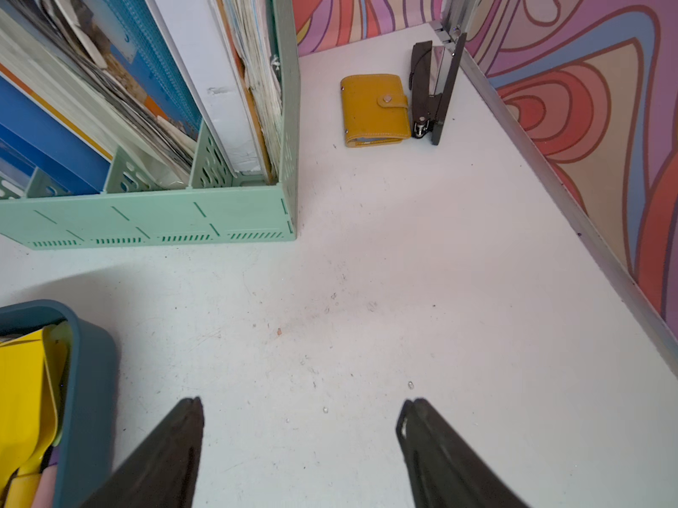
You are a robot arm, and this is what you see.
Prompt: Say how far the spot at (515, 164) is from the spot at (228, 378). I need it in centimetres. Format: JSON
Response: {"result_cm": 39.5}

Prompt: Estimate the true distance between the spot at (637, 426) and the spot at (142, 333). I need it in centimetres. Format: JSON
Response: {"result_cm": 44.7}

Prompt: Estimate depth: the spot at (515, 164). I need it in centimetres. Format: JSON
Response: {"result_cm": 36.7}

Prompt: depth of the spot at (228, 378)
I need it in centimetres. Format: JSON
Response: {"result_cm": 26.0}

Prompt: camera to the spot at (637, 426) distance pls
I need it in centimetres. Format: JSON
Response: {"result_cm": 25.9}

